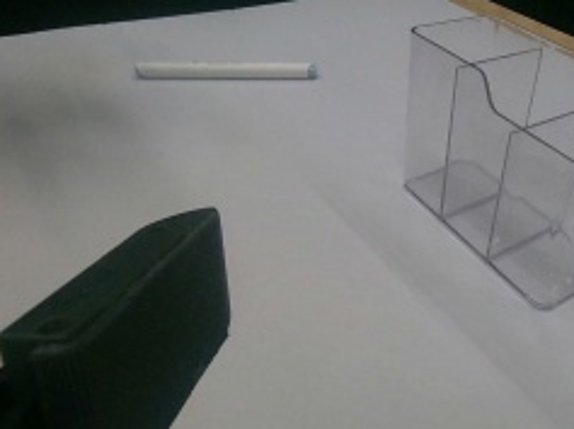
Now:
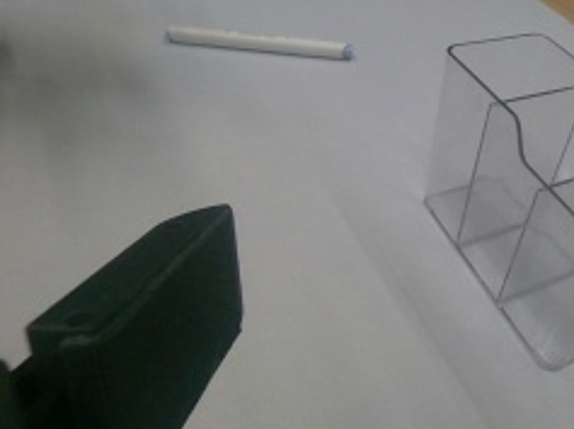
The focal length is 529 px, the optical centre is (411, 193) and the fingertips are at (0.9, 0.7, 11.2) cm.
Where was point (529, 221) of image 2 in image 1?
[503, 184]
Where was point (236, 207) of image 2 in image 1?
[221, 210]
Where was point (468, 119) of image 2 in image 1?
[438, 88]
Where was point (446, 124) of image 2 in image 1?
[418, 101]
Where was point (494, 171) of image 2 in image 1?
[466, 155]
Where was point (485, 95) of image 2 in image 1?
[451, 61]
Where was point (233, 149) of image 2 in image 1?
[213, 162]
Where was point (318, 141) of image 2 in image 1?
[295, 148]
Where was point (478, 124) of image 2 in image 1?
[447, 91]
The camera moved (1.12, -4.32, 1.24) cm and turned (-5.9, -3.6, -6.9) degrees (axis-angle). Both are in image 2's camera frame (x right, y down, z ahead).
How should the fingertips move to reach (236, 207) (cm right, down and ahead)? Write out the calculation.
Same point in image 1: (221, 210)
Lens distortion: small
Without the rotation = (221, 210) rotated by (5.9, 3.6, 6.9) degrees = (260, 135)
Parallax in y = 135 - 207 = -72 px
Pixels from centre = 135 - 193 = -58 px
Depth = (focal length * move down - pixels from centre * move ahead) / parallax = (529 * (-4.32) - (-58) * 1.24) / (-72) = (-2285.28 - (-71.92)) / (-72) = -2213.36 / (-72) = 30.7 cm
Right of the camera = (x - centre x) * depth / focal length = (236 - 411) * 30.7 / 529 = -10.2 cm
Down from the camera = (y - centre y) * depth / focal length = (207 - 193) * 30.7 / 529 = 0.8 cm
Offset = (right, down, depth) - fingertips = (-10.2, 0.8, 30.7) - (0.9, 0.7, 11.2) = (-11.1, 0.1, 19.5) cm
Between the fingers? no
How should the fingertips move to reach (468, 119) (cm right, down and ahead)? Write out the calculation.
Same point in image 1: (438, 88)
Lens distortion: small
Without the rotation = (438, 88) rotated by (5.9, 3.6, 6.9) degrees = (489, 36)
Parallax in y = 36 - 119 = -83 px
Pixels from centre = 36 - 193 = -157 px
Depth = (focal length * move down - pixels from centre * move ahead) / parallax = (529 * (-4.32) - (-157) * 1.24) / (-83) = (-2285.28 - (-194.68)) / (-83) = -2090.6 / (-83) = 25.2 cm
Right of the camera = (x - centre x) * depth / focal length = (468 - 411) * 25.2 / 529 = 2.7 cm
Down from the camera = (y - centre y) * depth / focal length = (119 - 193) * 25.2 / 529 = -3.5 cm
Offset = (right, down, depth) - fingertips = (2.7, -3.5, 25.2) - (0.9, 0.7, 11.2) = (1.8, -4.2, 14.0) cm
Between the fingers? no
